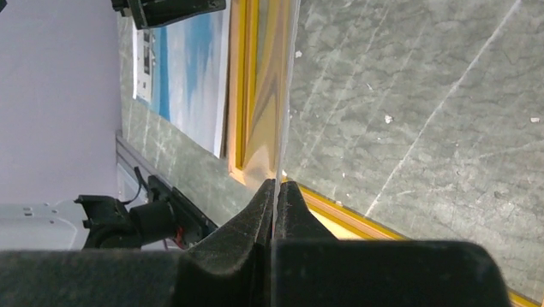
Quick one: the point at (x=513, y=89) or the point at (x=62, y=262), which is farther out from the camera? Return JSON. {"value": "point at (x=513, y=89)"}
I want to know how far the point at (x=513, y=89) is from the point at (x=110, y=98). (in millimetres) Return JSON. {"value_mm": 748}
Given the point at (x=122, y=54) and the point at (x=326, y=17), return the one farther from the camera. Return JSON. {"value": "point at (x=122, y=54)"}
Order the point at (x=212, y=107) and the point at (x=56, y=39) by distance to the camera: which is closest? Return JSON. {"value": "point at (x=212, y=107)"}
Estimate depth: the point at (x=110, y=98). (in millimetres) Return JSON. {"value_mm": 781}
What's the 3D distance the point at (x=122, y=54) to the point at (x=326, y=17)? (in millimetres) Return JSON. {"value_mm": 533}
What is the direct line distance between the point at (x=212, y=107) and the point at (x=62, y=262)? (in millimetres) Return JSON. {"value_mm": 450}
